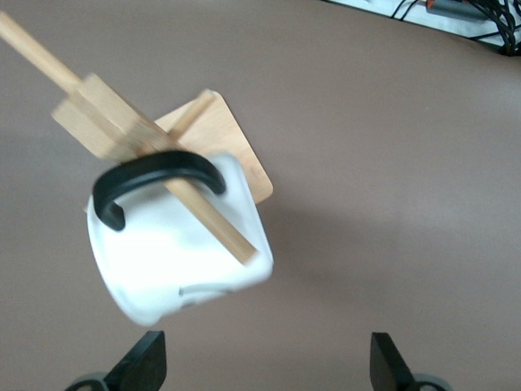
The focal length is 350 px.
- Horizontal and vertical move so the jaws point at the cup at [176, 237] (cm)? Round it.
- 5 centimeters left, 5 centimeters up
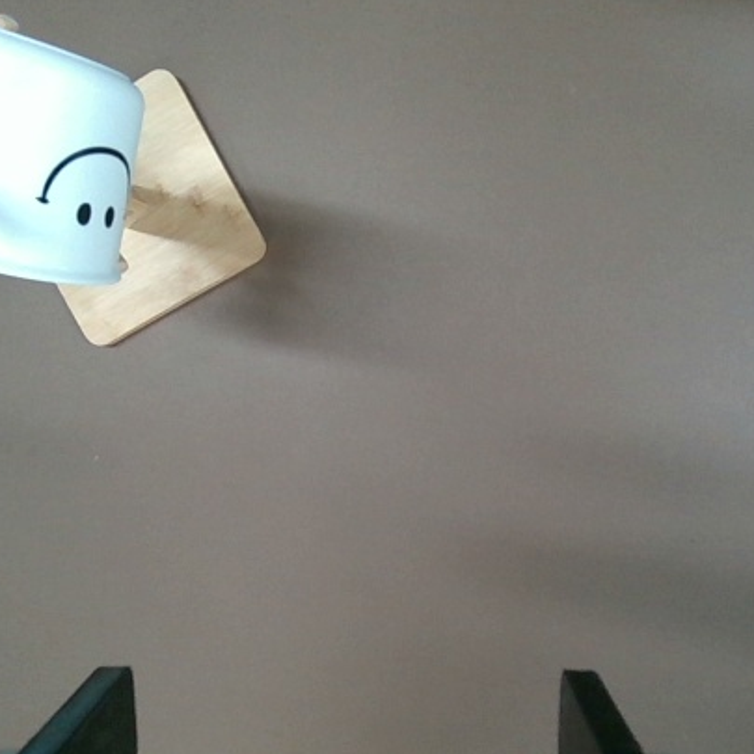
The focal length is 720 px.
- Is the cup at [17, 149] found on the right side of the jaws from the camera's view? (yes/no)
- No
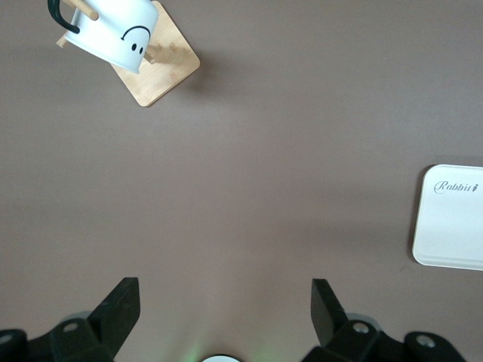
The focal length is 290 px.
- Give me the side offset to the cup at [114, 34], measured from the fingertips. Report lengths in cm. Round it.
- 14 centimeters left
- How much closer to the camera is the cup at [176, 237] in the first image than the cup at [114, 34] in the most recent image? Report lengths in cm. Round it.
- 14 centimeters
